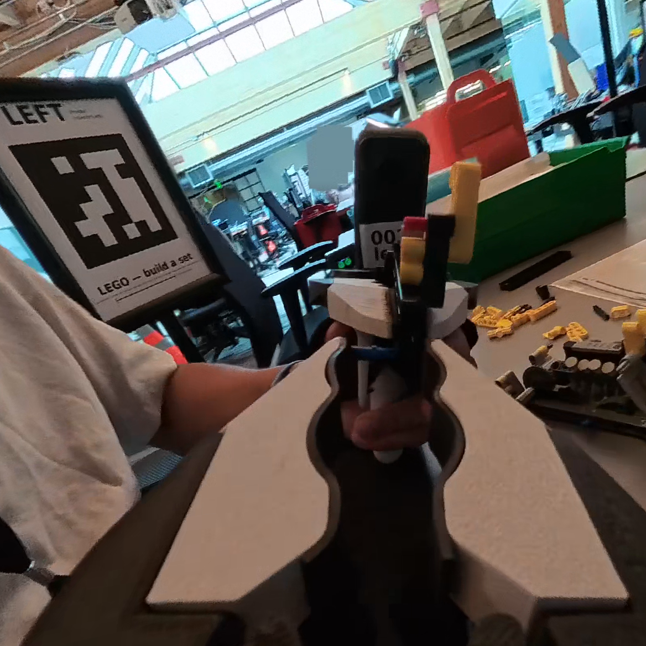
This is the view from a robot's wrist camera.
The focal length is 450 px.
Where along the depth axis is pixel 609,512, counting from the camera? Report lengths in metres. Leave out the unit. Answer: 0.065
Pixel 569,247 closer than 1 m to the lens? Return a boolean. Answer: True
